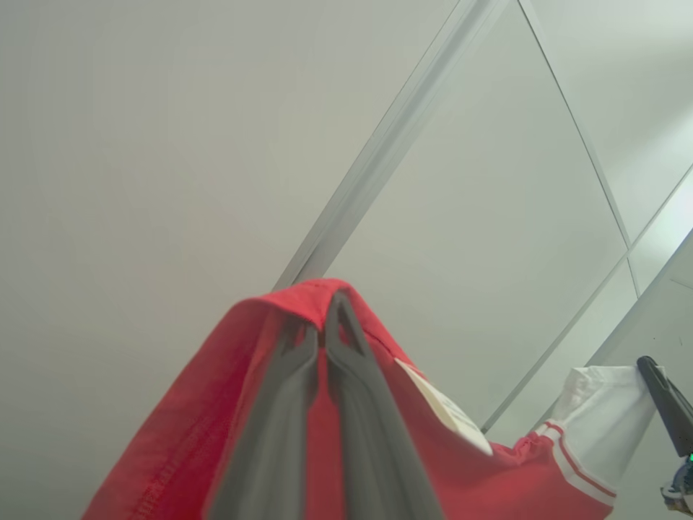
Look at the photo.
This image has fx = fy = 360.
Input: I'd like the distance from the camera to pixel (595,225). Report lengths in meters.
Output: It's roughly 1.073m from the lens.
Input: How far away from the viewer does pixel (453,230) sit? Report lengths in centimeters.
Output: Around 73.2cm.
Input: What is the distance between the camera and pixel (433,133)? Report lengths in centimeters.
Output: It's about 58.8cm away.
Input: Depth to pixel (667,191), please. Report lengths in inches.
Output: Its depth is about 47.8in.
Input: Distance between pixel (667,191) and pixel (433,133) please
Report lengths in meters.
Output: Roughly 1.117m.
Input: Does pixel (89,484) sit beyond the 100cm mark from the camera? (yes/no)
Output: No
